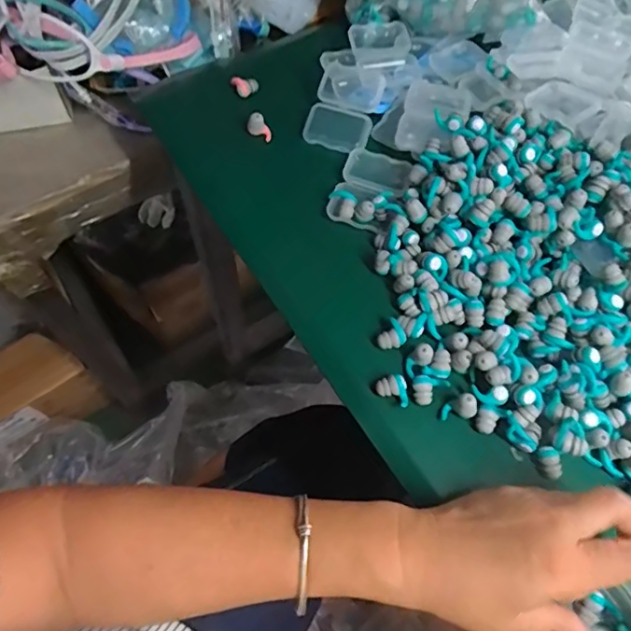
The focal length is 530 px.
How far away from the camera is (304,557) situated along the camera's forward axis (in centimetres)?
27.2

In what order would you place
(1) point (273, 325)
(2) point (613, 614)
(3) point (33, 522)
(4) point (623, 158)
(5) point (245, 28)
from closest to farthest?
(3) point (33, 522), (2) point (613, 614), (4) point (623, 158), (5) point (245, 28), (1) point (273, 325)

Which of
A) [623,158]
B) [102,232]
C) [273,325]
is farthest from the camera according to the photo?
[273,325]

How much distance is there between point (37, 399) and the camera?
90.1 centimetres

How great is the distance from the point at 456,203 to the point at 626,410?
0.589 ft

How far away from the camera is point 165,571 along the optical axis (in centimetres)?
26.9

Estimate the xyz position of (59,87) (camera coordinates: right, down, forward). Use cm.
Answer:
(-24.4, -21.7, 50.2)

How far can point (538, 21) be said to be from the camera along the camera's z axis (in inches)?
19.04

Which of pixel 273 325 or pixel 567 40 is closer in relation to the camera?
pixel 567 40

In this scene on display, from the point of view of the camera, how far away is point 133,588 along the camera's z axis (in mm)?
269

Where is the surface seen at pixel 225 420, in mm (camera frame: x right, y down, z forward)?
(-165, 192, 967)

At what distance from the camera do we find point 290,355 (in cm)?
105.1

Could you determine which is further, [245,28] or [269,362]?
[269,362]

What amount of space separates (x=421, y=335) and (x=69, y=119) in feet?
1.451

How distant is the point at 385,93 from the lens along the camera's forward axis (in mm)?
467

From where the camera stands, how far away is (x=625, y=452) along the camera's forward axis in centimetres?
33.4

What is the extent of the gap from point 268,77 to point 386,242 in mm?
199

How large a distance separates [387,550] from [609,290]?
0.232 metres

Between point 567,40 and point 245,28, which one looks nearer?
point 567,40

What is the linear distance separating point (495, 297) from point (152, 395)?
84.2 cm

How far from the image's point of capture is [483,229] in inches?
15.23

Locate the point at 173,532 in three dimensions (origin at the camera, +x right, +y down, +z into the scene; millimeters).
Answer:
(-74, 112, 273)

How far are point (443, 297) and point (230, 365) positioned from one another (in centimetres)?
72.0
